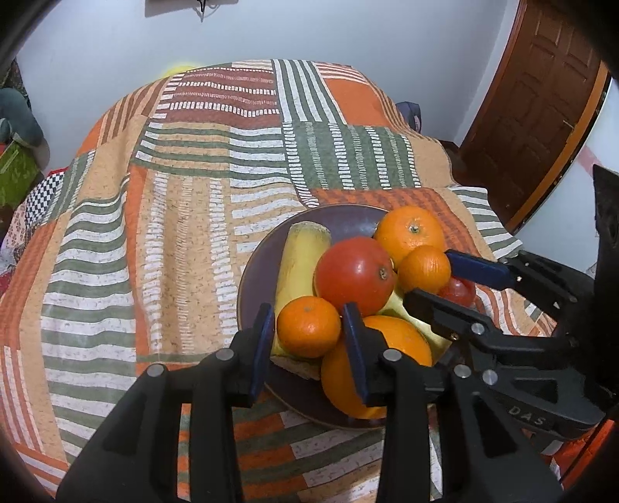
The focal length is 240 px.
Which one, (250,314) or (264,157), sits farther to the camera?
(264,157)

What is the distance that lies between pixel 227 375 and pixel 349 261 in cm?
8.5

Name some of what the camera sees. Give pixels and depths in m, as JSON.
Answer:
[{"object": "patchwork tablecloth", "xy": [155, 216], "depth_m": 0.174}, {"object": "big tomato", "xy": [354, 275], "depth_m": 0.125}, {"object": "small red fruit", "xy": [459, 290], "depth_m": 0.150}]

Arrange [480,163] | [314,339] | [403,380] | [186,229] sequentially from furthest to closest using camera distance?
[480,163], [186,229], [314,339], [403,380]

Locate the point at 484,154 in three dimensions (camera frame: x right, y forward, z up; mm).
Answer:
(1425, 1449, 780)

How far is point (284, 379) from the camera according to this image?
0.139m

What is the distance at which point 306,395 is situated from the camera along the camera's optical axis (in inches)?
5.28

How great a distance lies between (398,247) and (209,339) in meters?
0.156

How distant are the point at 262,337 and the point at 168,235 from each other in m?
0.142

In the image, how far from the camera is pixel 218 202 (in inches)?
9.13

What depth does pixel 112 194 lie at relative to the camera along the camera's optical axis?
199 millimetres

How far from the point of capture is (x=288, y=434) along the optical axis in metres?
0.120

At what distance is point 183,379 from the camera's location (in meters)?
0.063

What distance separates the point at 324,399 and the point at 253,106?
0.392m

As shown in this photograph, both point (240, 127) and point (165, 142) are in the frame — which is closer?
point (165, 142)

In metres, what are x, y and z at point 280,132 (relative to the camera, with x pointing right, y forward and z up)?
(-0.044, 0.311, 0.168)

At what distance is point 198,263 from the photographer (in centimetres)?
18.6

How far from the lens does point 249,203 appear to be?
0.245m
